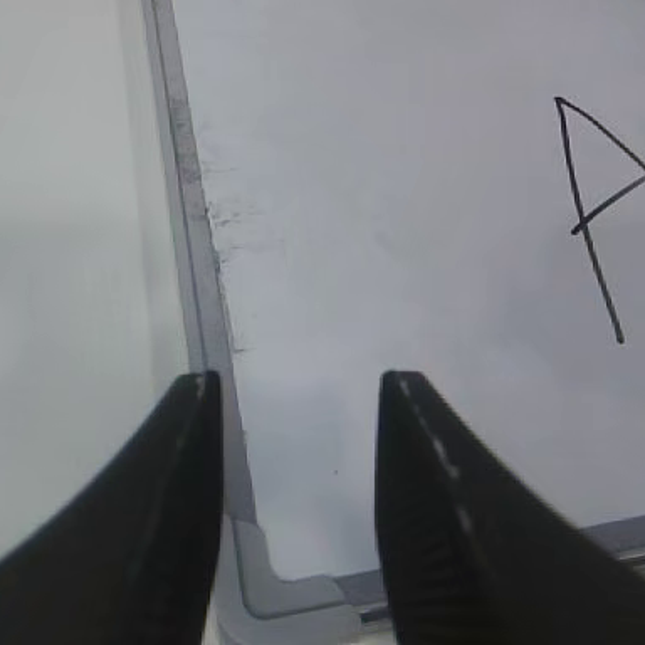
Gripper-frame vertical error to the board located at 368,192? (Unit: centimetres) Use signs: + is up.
-5.6
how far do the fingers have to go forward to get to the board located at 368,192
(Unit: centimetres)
27.4
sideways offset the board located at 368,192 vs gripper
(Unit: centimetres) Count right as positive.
3.6
